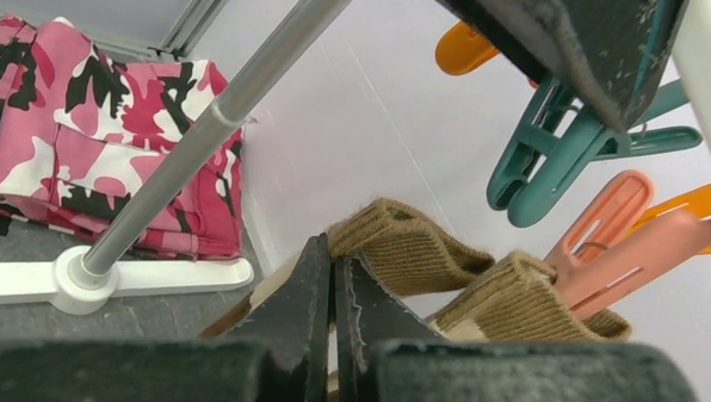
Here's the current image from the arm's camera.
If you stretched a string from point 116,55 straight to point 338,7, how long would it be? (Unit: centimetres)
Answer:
51.3 centimetres
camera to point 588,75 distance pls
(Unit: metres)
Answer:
0.108 metres
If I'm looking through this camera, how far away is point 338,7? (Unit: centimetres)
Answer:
27.7 centimetres
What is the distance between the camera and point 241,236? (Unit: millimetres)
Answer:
649 millimetres
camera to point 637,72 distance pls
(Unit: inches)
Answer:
4.7 inches
